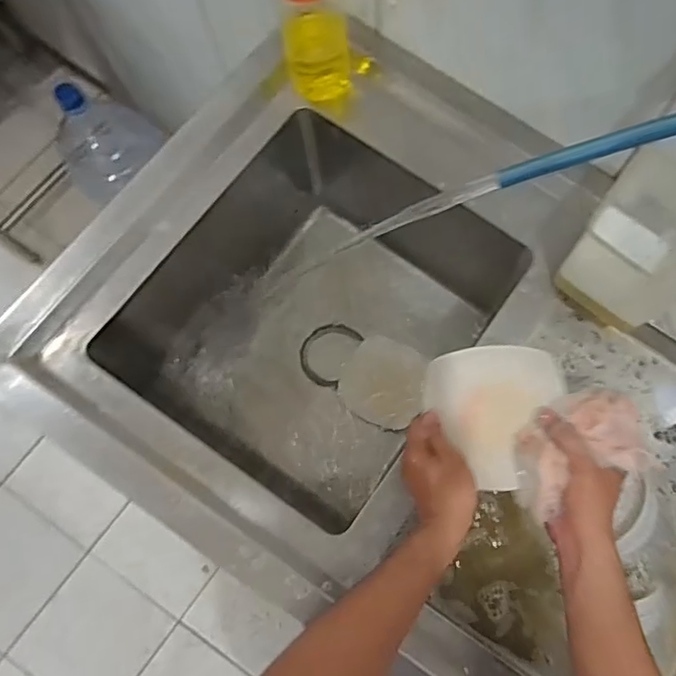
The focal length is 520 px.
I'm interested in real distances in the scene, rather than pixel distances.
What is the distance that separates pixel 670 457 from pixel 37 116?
2179 millimetres

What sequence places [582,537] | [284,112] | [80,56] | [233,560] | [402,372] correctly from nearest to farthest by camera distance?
[582,537], [233,560], [284,112], [402,372], [80,56]

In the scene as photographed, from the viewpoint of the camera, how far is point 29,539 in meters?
1.463

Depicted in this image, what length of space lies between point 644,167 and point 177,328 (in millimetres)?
716

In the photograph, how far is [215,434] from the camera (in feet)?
2.716

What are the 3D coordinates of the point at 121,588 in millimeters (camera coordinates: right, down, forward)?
(-566, 670, 1418)

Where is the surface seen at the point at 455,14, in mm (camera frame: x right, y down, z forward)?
(147, -392, 662)

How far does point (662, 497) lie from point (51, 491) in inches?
58.27

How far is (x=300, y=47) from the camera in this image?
0.752 metres

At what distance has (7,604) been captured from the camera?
4.714ft

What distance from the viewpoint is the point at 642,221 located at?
65.1cm

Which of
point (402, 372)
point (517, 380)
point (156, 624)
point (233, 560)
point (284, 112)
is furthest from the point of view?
point (156, 624)

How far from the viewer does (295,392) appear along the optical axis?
923 mm

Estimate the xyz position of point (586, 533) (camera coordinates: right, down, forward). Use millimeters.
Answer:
(227, 179, 437)

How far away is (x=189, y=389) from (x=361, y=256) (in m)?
0.366

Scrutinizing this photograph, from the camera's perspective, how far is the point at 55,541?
4.792ft

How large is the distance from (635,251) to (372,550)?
0.511 metres

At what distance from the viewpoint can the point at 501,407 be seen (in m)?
0.520

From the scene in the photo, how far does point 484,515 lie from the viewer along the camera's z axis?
0.657m

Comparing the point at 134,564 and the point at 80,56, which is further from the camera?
the point at 80,56

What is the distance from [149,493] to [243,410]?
0.975 feet

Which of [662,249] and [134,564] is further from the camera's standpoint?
[134,564]

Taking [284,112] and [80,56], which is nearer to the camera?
[284,112]
